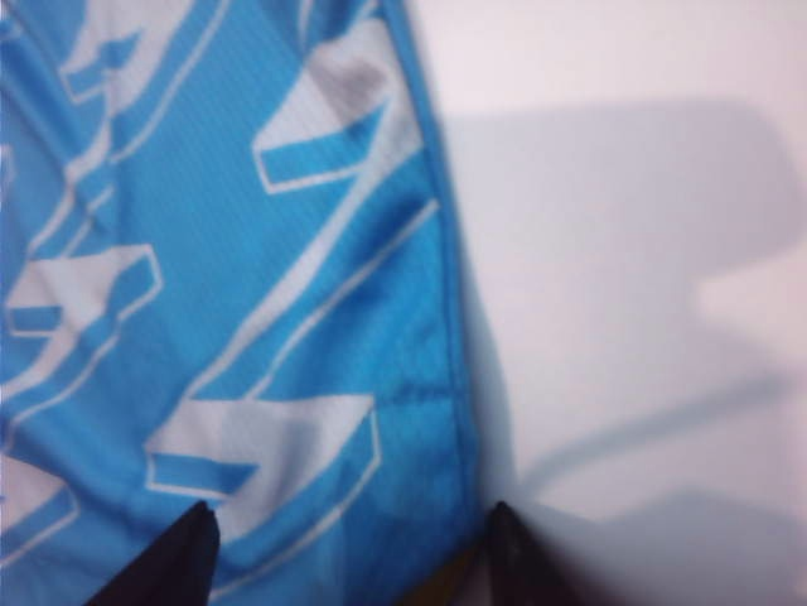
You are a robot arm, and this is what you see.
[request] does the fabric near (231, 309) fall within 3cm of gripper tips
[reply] no
